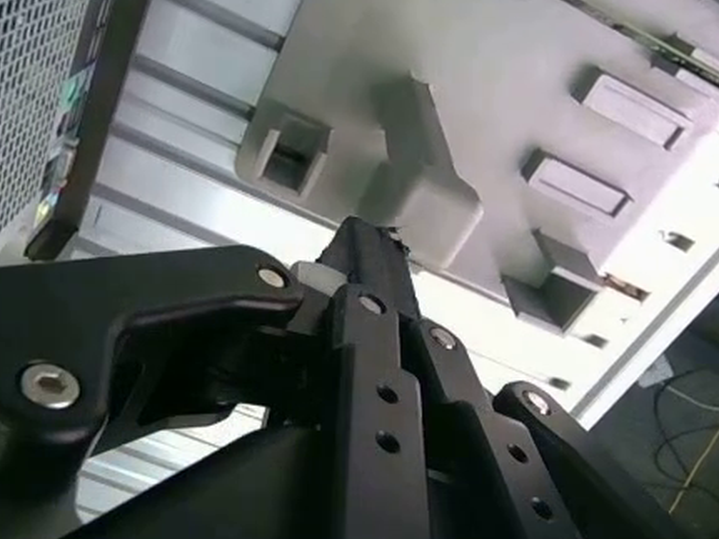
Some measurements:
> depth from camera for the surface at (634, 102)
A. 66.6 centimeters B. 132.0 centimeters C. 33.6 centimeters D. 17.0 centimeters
C
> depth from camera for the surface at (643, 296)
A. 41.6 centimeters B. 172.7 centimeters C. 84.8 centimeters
A
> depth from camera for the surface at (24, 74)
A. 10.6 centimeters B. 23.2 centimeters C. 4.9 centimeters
B
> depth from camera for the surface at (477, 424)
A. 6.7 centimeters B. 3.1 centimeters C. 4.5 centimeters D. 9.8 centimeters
D
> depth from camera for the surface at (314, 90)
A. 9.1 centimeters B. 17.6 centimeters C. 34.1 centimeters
C
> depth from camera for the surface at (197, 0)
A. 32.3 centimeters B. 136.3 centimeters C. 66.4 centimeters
A
